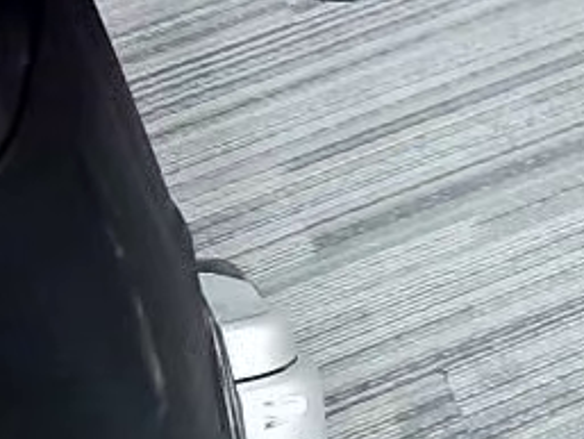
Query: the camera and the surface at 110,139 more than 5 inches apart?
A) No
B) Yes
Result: A) No
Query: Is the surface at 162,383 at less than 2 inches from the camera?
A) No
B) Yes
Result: A) No
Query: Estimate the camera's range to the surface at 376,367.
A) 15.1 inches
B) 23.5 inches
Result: B) 23.5 inches
